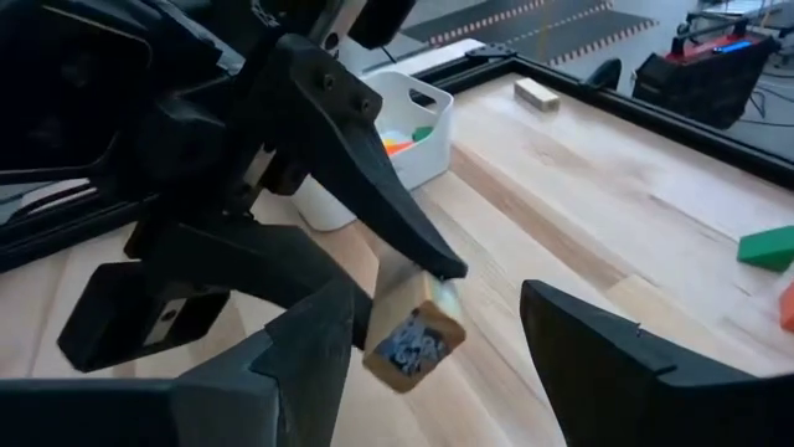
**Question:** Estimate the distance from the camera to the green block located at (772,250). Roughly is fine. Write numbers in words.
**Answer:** three hundred five millimetres

